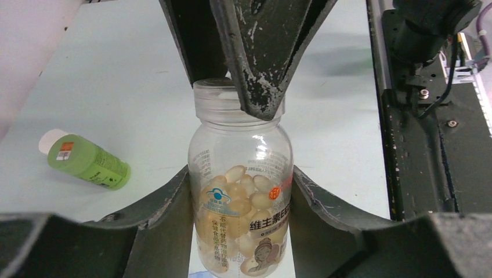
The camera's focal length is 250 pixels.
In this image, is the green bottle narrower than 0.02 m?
No.
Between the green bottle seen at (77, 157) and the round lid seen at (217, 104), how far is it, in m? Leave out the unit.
0.303
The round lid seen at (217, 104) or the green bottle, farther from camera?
green bottle
